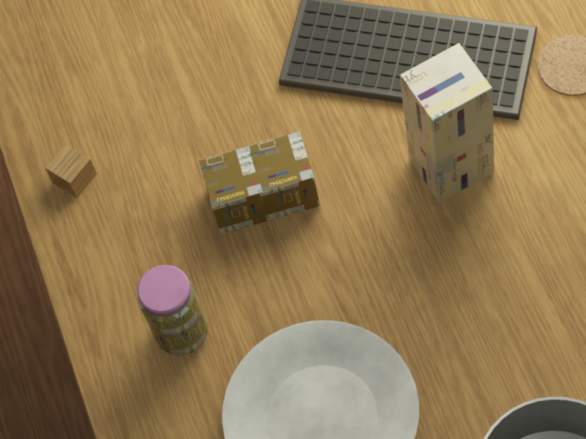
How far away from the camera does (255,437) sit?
1965mm

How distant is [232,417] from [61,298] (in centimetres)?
27.0

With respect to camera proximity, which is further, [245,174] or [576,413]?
[245,174]

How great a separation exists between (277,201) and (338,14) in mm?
284

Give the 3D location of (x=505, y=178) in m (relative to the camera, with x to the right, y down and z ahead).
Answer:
(0.253, -0.049, 2.088)

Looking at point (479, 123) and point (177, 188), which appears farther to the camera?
point (177, 188)

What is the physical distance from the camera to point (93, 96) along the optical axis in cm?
220.6

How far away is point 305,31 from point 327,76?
0.239 ft

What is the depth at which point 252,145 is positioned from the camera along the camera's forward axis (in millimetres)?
2063

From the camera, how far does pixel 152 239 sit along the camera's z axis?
2.104 meters

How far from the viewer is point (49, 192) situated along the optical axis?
7.056ft

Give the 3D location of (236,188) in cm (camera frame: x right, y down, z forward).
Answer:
(-6.6, -3.6, 203.9)

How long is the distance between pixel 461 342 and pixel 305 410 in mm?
195

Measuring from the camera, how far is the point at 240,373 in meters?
1.988

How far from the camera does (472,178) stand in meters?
2.077

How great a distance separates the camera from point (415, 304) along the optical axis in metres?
2.027

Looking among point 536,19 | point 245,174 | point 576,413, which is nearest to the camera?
point 576,413
